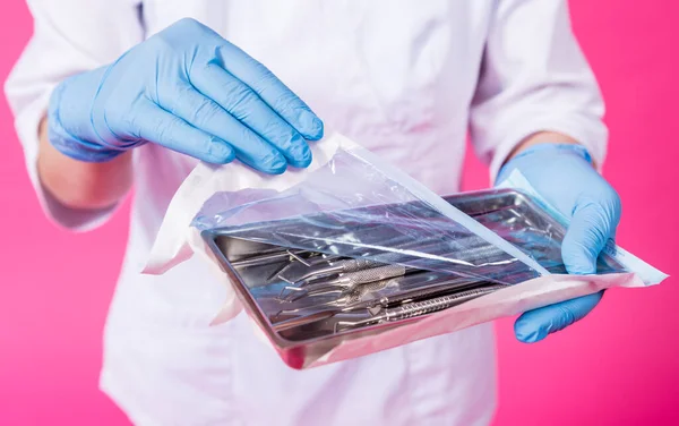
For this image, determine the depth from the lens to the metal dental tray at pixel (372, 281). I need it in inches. Approx. 25.7 inches.
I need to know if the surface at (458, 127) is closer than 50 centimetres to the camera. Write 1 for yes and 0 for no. 0
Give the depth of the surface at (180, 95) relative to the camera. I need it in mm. Approx. 659 millimetres.
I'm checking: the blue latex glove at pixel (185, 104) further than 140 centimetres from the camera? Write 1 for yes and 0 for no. 0
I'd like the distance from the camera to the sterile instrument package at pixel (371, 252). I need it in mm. Approx. 671 millimetres.
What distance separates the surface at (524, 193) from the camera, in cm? Approx. 76.2 centimetres.
